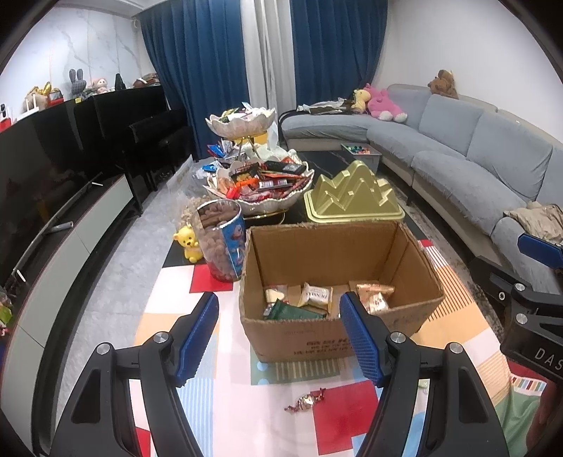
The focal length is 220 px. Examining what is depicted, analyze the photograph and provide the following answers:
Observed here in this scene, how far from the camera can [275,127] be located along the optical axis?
720 millimetres

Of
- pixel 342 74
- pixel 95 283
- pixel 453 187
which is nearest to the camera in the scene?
pixel 453 187

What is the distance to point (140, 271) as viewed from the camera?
3.424 feet

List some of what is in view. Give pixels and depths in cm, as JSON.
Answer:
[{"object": "tiered snack bowl", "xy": [260, 190], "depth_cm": 49.5}, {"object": "patterned desk", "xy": [232, 397], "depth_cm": 25.1}, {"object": "cardboard box", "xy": [338, 278], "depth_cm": 37.7}, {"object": "wrapped candy", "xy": [305, 401], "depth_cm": 23.1}, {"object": "snack can", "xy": [222, 243], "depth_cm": 36.5}, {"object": "gold mountain-shaped tin", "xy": [352, 200], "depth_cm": 38.7}]

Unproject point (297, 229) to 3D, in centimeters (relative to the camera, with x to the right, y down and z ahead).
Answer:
(2.7, -1.4, 30.9)

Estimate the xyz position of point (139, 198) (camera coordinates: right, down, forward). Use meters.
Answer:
(-1.198, -0.350, 1.552)

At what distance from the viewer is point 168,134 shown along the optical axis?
176.5 centimetres

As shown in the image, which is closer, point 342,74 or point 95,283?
point 95,283

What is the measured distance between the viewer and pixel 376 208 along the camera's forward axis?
390 mm

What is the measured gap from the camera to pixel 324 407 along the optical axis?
0.23 metres

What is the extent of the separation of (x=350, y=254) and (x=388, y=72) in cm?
303.8

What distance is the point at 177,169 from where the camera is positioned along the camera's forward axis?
6.084ft

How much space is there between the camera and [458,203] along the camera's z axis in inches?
29.56

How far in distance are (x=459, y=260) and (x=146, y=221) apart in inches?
83.05

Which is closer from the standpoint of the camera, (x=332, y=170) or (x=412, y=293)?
(x=412, y=293)

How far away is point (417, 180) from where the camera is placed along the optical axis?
1.13 meters

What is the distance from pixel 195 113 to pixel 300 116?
49.48 inches

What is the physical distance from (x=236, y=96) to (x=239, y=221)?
2.36 meters
